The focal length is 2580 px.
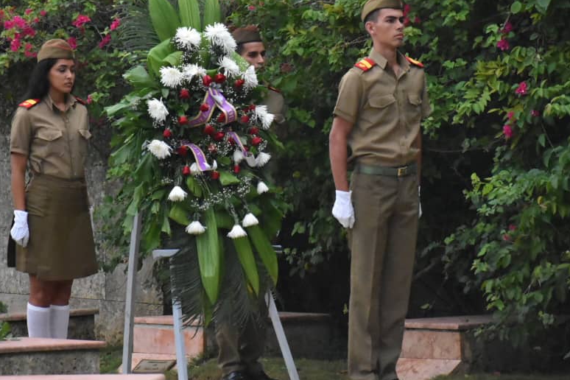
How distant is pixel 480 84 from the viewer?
14.0 m

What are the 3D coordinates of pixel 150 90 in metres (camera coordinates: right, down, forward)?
(-0.72, -0.53, 13.72)

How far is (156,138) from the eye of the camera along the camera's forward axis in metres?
13.7

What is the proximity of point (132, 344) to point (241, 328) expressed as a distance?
0.69 m

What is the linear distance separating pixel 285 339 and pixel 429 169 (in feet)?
7.55

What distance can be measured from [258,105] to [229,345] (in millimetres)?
1356

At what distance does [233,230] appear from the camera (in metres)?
13.7

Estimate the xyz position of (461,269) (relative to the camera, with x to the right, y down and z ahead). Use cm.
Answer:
(108, 48, 1580)

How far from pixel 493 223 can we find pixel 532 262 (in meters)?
0.54

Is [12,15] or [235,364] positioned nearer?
[235,364]

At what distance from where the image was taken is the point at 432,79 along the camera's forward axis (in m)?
14.9

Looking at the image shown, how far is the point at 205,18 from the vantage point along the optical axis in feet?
46.2

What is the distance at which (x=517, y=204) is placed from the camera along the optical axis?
45.7ft

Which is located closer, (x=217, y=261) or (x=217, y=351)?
(x=217, y=261)

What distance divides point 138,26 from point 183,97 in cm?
77

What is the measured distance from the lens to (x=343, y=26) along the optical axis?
15.2 metres

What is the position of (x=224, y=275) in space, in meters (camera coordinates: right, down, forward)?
(-0.33, 0.46, 13.84)

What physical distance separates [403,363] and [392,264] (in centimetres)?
218

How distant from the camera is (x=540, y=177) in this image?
1330 cm

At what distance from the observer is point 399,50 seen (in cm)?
1612

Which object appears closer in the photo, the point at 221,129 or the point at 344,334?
the point at 221,129
